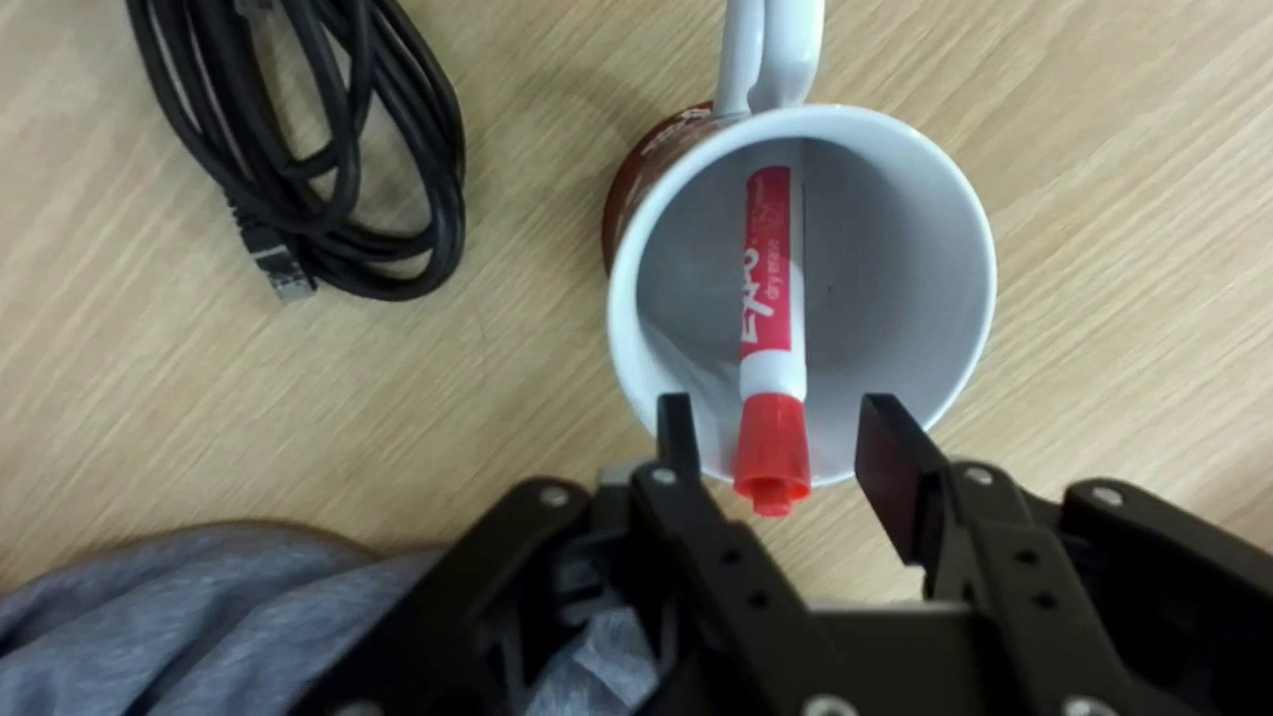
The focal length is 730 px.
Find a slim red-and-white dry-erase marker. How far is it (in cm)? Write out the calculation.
Position in the image: (772, 289)
Opposite edges: (741, 342), (804, 340)
Size in pixels = √((804 - 741)² + (342 - 340)²) = 63 px
Real size ≈ 1.5 cm
Distance from the camera = focal length · real size / size in pixels = 730 · 1.5 / 63 = 17.4 cm
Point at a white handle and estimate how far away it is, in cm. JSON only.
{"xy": [786, 60], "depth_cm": 15.5}
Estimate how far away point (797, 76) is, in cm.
15.7
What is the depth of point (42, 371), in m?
0.25
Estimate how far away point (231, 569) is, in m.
0.24
